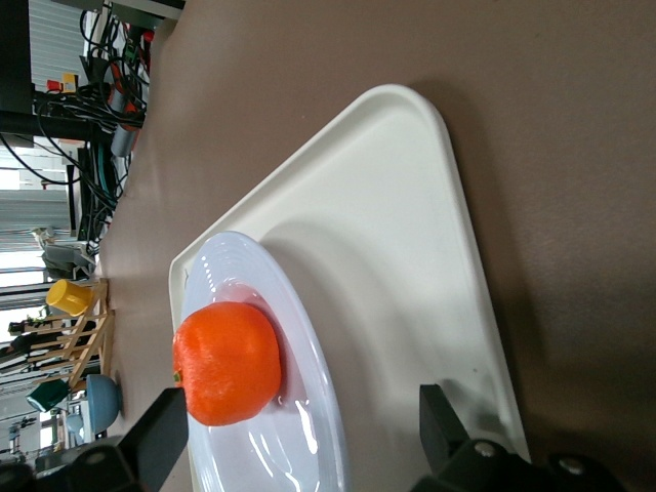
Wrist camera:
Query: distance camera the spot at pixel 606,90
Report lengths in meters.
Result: 0.109
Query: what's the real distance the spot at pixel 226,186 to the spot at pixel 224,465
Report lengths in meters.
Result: 0.228
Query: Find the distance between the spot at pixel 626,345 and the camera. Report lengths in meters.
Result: 0.108
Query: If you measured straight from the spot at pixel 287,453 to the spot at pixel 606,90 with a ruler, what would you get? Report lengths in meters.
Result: 0.250
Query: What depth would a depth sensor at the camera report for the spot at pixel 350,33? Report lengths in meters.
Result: 0.195
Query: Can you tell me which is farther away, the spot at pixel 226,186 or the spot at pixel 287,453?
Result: spot at pixel 226,186
